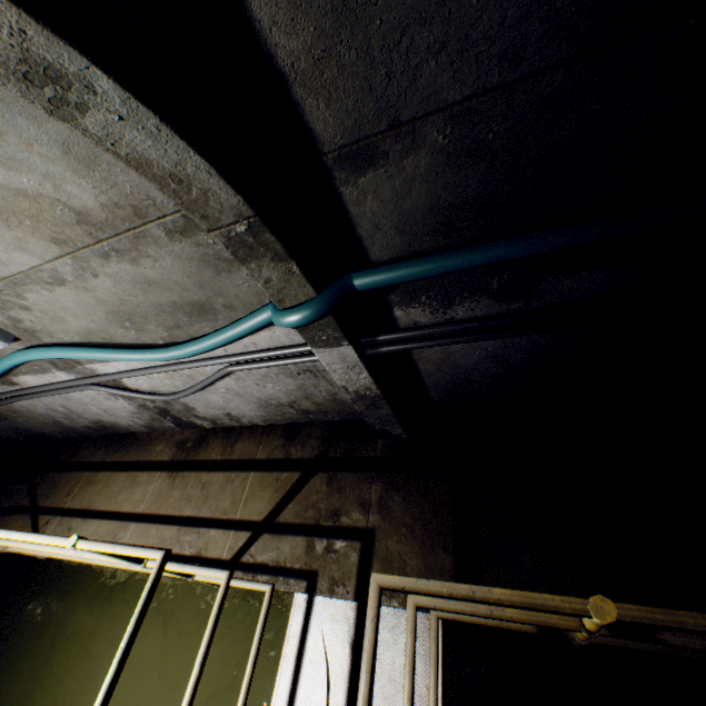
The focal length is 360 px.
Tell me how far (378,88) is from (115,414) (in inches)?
173

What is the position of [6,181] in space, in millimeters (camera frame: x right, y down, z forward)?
(-1504, -743, 1546)

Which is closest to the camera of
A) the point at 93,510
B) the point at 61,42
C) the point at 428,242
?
the point at 61,42

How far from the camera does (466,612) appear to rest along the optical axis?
1.54 m

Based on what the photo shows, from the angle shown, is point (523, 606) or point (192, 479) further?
point (192, 479)

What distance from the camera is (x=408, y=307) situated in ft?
6.89

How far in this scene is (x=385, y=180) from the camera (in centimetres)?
148

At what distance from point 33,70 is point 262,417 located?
3047 mm

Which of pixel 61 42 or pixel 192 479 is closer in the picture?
pixel 61 42

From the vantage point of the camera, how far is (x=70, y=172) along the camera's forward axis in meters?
1.51

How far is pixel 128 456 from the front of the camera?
14.0 ft

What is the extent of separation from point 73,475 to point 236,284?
4.09 metres

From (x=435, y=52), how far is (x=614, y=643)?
2.50 metres

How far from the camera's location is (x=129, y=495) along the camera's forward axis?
12.6 ft

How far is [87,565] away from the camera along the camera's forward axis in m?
4.57

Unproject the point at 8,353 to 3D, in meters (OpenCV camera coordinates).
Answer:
(-3.17, 0.00, 3.28)

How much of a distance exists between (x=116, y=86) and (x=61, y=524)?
15.7ft

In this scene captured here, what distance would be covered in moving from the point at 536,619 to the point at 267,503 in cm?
226

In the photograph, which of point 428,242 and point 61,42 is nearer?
point 61,42

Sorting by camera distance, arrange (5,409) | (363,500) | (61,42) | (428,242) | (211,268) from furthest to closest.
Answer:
1. (5,409)
2. (363,500)
3. (211,268)
4. (428,242)
5. (61,42)

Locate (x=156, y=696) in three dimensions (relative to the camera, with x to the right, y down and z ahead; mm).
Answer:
(-1884, 3288, 3405)

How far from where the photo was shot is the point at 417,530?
2.51m

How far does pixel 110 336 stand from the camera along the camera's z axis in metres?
2.81
